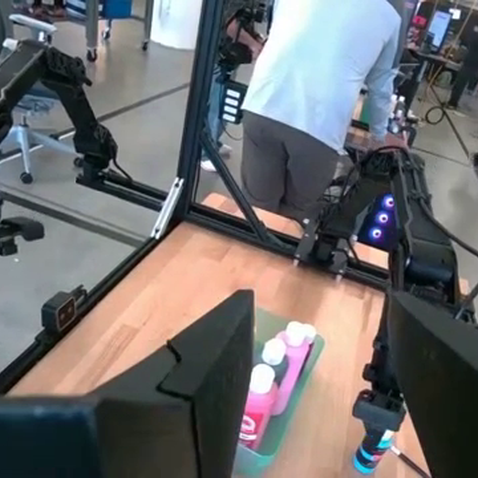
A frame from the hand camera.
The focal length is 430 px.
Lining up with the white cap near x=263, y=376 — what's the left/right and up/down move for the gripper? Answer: Left by 0.038m, down by 0.280m
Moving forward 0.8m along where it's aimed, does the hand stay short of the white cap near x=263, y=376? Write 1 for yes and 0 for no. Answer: 0
